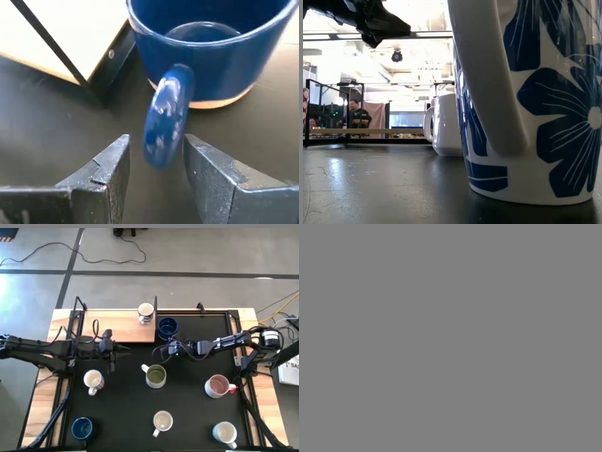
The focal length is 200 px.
Distance and direction, both horizontal and vertical, from the gripper's aim to the dark blue mug at (211, 44)?
(a) right: 0.027 metres, then up: 0.052 metres
(b) left: 0.027 metres, then up: 0.052 metres
(c) left: 0.027 metres, then down: 0.052 metres
(d) right: 0.027 metres, then down: 0.052 metres
a
How much more forward travel do the fingers need to be level with the dark blue mug at (211, 44)?
0.019 metres.
